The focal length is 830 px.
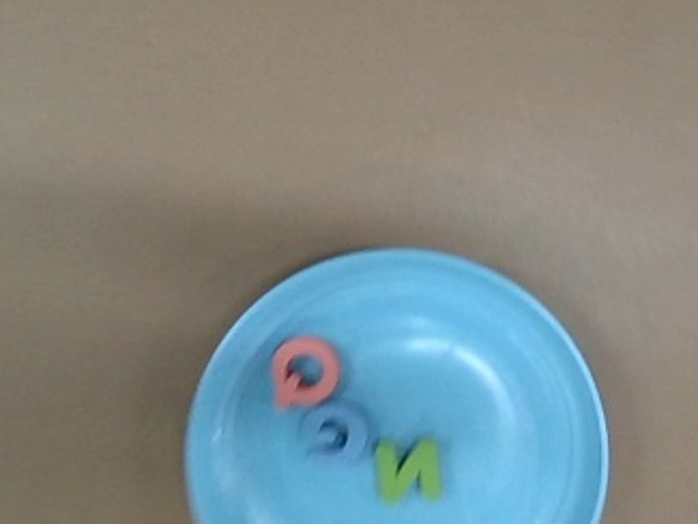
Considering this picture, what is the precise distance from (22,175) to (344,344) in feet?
0.589

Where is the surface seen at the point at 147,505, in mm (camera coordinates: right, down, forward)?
(-99, 122, 429)

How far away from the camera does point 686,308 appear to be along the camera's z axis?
39.3 cm

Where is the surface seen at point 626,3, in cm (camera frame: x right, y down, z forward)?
(13.5, -12.7, 39.4)

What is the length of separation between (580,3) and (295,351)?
8.62 inches

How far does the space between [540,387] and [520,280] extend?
53mm

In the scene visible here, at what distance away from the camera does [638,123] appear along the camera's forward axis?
1.293 ft

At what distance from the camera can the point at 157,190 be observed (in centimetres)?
42.6

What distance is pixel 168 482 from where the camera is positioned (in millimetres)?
427

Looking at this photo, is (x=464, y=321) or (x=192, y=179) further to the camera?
(x=192, y=179)

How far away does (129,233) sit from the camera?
1.405ft

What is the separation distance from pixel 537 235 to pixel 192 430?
0.621ft

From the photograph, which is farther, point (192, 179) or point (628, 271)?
point (192, 179)

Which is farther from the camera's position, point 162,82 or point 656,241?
point 162,82

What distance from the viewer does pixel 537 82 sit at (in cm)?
40.1

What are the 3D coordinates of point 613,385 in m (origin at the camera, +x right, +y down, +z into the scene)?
(0.131, 0.061, 0.398)

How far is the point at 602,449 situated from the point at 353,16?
0.789ft

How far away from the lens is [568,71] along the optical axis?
0.398 m

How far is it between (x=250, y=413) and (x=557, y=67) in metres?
0.225

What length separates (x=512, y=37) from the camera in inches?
15.82

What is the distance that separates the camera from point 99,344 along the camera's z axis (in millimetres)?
431
